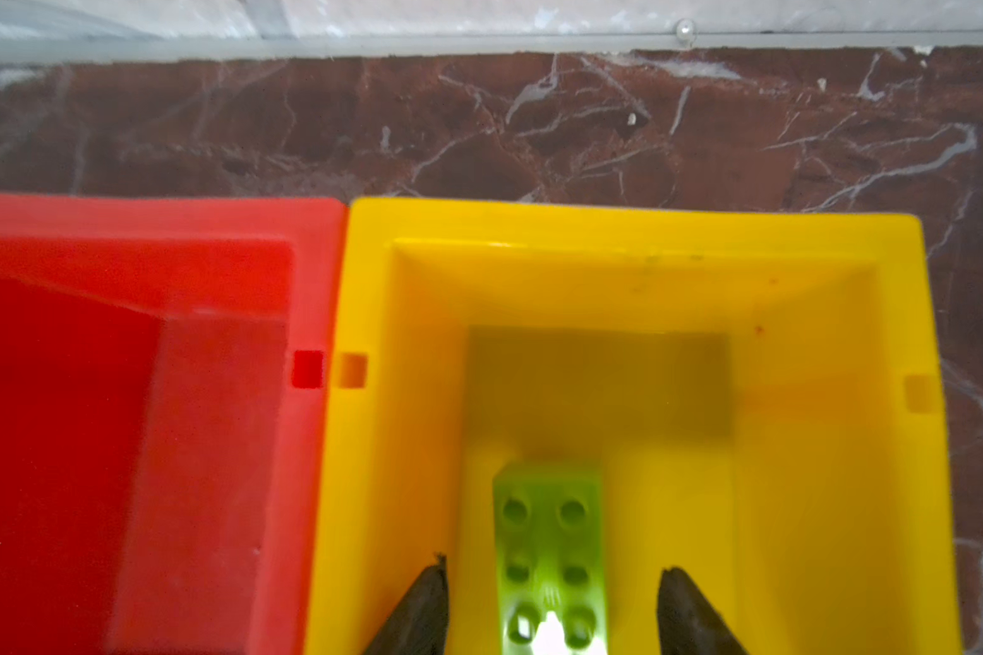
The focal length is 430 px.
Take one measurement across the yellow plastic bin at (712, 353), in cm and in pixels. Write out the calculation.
True size ≈ 12.0 cm
Opposite edges: (324, 456), (947, 467)
Size in pixels = √((947 − 324)² + (467 − 456)²) = 623 px
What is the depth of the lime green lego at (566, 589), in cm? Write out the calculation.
True size ≈ 2.9 cm
Opposite edges: (498, 593), (604, 588)
Size in pixels = √((604 − 498)² + (593 − 588)²) = 106 px
Depth = focal length × true size ÷ size in pixels = 430 × 2.9 ÷ 106 = 11.8 cm
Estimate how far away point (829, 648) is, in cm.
9.6
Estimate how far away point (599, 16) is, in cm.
19.8
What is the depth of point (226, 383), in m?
0.16
